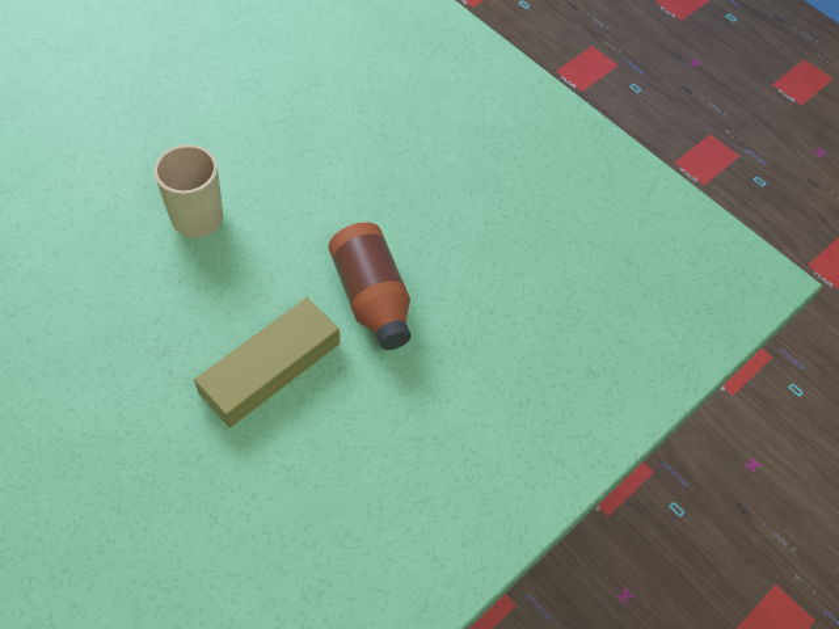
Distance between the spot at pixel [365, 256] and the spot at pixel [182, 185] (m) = 0.214
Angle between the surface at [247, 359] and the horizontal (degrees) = 0
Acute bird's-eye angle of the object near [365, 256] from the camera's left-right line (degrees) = 70
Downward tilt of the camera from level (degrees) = 59
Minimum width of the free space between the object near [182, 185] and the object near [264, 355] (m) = 0.135
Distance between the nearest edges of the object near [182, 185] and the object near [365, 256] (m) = 0.119
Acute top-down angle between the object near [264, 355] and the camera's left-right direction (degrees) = 43
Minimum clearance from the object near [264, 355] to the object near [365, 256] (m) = 0.020
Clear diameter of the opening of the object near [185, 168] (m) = 0.053
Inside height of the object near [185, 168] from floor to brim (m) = 0.072
